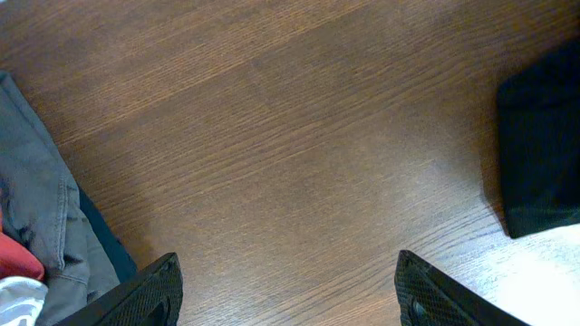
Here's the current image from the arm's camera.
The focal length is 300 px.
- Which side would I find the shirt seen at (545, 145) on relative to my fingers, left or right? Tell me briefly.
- Right.
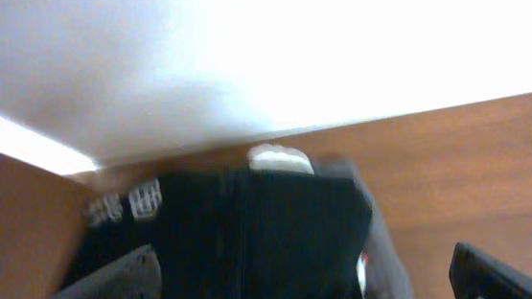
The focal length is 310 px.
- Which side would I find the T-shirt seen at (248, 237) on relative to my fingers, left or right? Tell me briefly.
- Left.
